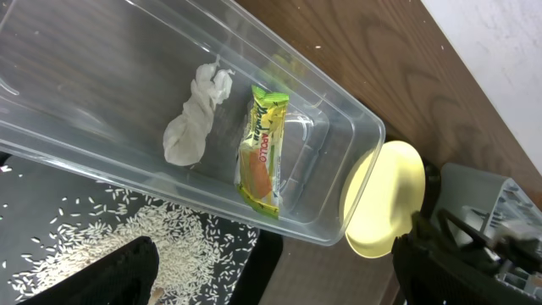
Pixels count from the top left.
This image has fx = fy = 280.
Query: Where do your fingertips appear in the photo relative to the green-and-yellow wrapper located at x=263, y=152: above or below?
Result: In the photo, the fingertips are below the green-and-yellow wrapper located at x=263, y=152.
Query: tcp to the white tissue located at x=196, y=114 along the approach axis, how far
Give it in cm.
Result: Estimated 16.7 cm.
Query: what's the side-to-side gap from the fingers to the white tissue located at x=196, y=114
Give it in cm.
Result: 6.8 cm to the left, approximately.
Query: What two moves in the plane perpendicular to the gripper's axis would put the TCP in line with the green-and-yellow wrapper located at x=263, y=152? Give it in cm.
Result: Move 0.8 cm to the left and 4.2 cm down.
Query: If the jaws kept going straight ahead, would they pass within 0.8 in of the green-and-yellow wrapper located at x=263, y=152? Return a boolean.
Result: false
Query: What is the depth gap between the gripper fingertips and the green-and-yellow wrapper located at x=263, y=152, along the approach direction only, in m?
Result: About 0.163 m, forward only.
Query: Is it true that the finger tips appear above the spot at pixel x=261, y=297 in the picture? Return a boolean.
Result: True.
